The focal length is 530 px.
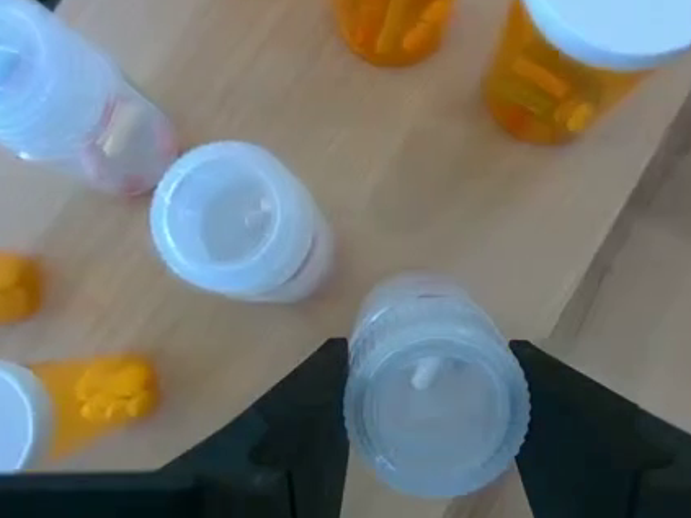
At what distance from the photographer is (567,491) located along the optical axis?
0.07 meters

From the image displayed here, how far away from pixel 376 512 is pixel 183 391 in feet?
0.26

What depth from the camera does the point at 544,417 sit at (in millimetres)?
80

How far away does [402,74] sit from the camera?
19.9 centimetres

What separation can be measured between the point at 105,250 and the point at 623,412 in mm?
178

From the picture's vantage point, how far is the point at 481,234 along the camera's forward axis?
0.19 metres

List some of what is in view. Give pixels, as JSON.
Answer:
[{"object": "clear bluish bottle", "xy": [435, 406]}]

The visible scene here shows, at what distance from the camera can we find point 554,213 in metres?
0.19

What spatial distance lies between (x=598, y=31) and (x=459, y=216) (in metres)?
0.09

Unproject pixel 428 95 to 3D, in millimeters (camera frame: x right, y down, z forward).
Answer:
(31, -61, 197)

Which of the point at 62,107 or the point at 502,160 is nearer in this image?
the point at 62,107

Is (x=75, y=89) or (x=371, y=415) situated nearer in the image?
(x=371, y=415)

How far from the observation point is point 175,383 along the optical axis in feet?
0.61

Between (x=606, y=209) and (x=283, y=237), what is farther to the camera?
(x=606, y=209)

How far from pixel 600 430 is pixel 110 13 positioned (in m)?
0.22

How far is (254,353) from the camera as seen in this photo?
0.19m

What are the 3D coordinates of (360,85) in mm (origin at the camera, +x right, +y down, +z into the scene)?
(6, -65, 199)

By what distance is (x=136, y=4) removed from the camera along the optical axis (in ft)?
0.68
